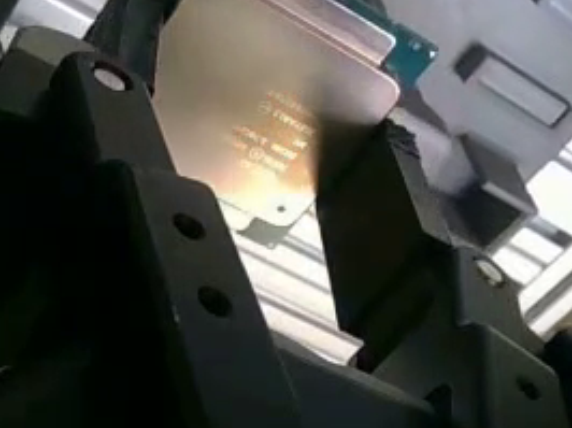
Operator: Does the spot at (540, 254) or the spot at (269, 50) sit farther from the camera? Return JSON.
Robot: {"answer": "spot at (540, 254)"}
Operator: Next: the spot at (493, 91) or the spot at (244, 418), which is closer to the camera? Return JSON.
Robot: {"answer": "spot at (244, 418)"}
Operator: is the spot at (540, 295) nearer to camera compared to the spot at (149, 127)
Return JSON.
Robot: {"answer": false}
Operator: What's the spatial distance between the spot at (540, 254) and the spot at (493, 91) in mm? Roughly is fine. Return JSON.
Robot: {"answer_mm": 125}
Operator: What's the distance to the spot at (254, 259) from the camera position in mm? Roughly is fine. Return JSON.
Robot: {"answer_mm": 465}
